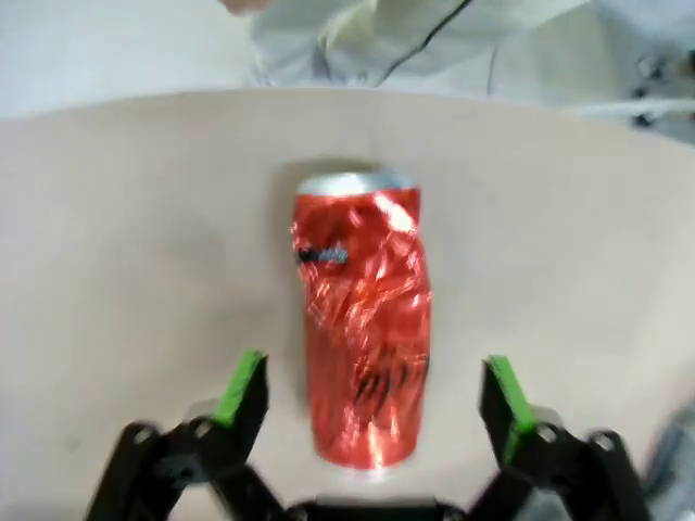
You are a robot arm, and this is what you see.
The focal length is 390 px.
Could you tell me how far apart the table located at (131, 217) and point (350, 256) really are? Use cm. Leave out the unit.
9.9
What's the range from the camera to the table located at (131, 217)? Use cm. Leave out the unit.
15.6
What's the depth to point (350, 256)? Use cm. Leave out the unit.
14.4
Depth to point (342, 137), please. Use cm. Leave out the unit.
17.7
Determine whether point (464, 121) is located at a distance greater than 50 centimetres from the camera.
No.
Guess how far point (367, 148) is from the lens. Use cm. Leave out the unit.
18.1
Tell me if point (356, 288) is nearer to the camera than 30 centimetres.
Yes.
